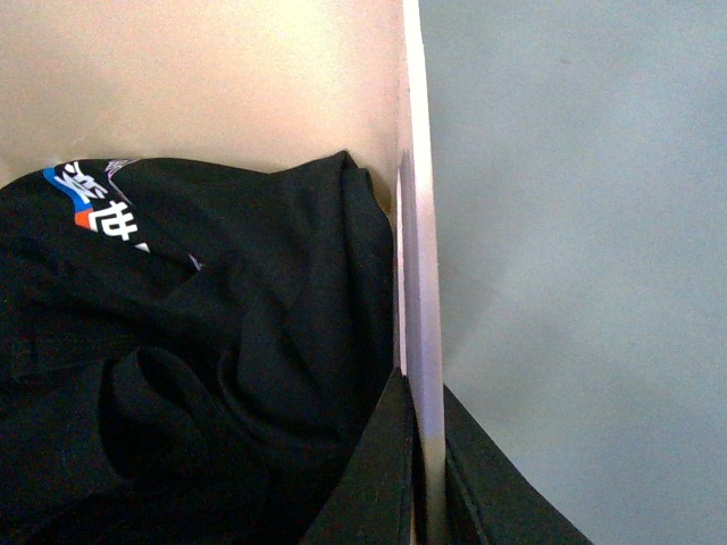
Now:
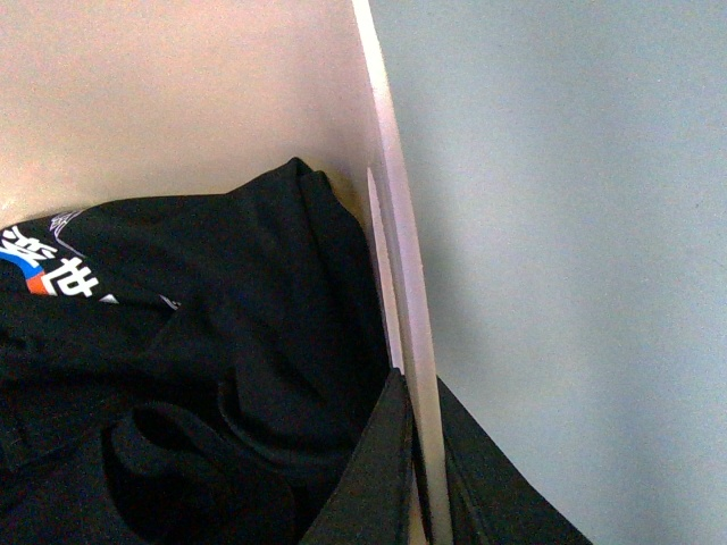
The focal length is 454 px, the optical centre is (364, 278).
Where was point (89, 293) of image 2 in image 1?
[126, 237]
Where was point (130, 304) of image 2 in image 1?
[159, 256]
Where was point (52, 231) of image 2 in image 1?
[107, 172]
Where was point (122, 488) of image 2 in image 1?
[108, 420]
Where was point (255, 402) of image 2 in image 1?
[250, 371]
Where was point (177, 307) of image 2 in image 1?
[201, 268]
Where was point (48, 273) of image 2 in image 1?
[95, 211]
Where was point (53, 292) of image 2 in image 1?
[95, 229]
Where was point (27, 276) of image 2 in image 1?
[77, 210]
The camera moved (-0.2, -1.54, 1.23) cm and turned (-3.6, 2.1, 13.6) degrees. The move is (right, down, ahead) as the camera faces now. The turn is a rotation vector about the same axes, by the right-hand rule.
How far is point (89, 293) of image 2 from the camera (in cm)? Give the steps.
Same point in image 1: (126, 237)
Lens distortion: small
With the camera's turn undone = (126, 237) rotated by (3.6, -2.1, -13.6) degrees = (97, 268)
Disparity in y = 268 - 293 = -25 px
Pixels from centre = 268 - 278 = -10 px
Depth = (focal length * move down - pixels from centre * move ahead) / disparity = (454 * (-1.54) - (-10) * 1.23) / (-25) = (-699.16 - (-12.3)) / (-25) = -686.86 / (-25) = 27.5 cm
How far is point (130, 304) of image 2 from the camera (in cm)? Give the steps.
Same point in image 1: (159, 256)
Lens distortion: small
With the camera's turn undone = (159, 256) rotated by (3.6, -2.1, -13.6) degrees = (136, 279)
Disparity in y = 279 - 304 = -25 px
Pixels from centre = 279 - 278 = 1 px
Depth = (focal length * move down - pixels from centre * move ahead) / disparity = (454 * (-1.54) - 1 * 1.23) / (-25) = (-699.16 - 1.23) / (-25) = -700.39 / (-25) = 28.0 cm
